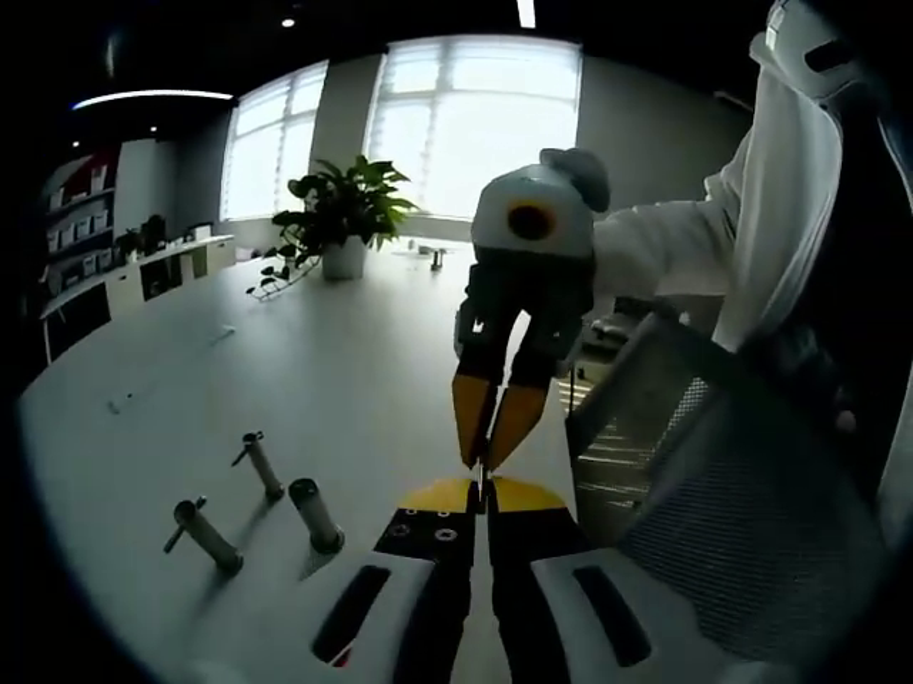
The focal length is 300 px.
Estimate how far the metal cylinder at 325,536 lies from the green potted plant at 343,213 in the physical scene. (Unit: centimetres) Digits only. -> 76.4
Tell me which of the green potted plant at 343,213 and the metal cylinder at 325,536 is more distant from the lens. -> green potted plant
